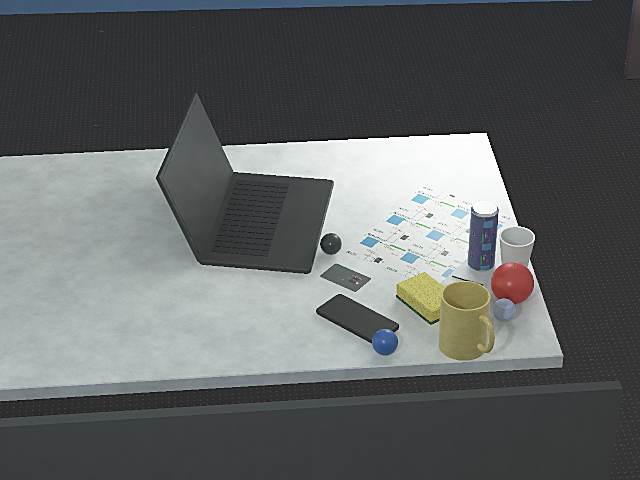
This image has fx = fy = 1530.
Which is at a greater distance from the camera, the laptop near <239, 204> or the ball near <385, 342>?
=> The laptop.
Give me the range from the camera to the point at <288, 245>.
=> About 3.02 metres.
Which is nearer to the camera, would you say: the point at <587, 343> or the cup near <516, 245>?
=> The cup near <516, 245>.
In this picture, how far from the camera is the point at <182, 174>?
=> About 2.98 metres.
Quick one: depth of the point at <203, 477>?
=> About 2.43 metres.
